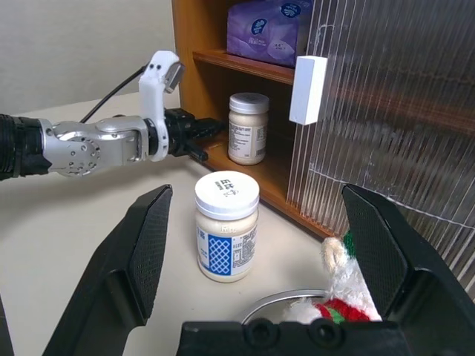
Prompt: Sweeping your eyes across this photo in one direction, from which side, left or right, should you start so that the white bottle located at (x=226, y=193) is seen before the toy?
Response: Left.

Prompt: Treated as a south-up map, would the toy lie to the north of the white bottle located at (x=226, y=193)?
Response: Yes.

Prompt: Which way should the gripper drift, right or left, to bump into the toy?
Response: Right.

